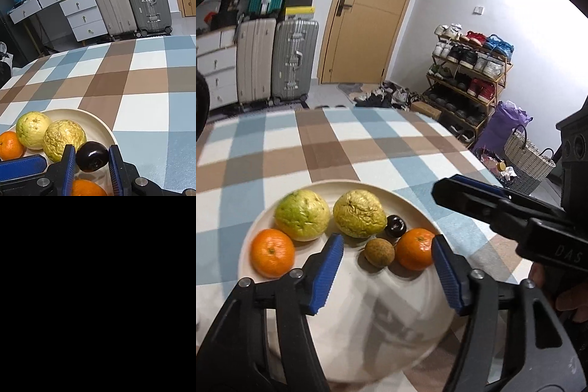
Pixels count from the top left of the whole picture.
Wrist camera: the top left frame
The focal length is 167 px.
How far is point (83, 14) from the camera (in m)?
1.585
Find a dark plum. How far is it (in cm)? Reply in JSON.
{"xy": [93, 157], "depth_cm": 11.6}
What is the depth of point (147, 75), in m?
0.257
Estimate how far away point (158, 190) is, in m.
0.065
